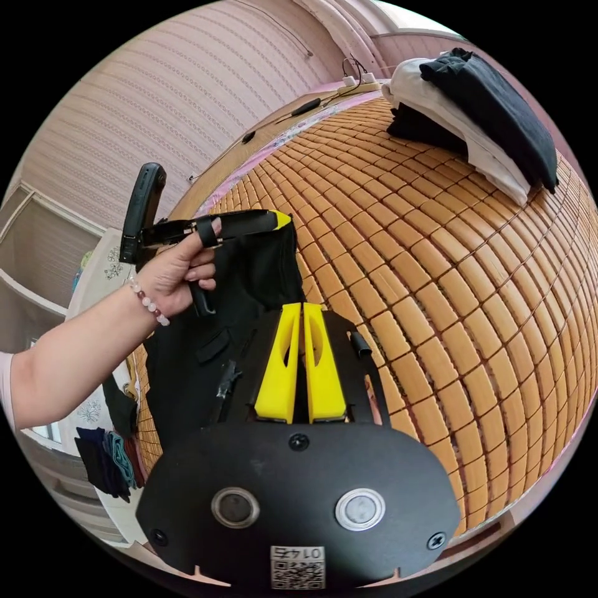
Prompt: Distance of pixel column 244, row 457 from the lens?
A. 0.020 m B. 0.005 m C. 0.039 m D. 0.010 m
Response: C

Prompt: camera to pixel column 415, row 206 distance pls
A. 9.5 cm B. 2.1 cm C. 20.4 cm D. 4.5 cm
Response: C

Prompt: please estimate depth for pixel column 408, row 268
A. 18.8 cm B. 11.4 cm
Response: A

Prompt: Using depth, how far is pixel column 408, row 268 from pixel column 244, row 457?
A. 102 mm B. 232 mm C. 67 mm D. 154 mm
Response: B

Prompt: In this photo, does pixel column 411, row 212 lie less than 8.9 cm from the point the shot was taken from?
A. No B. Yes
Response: A

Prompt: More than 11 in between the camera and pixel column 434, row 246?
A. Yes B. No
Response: B

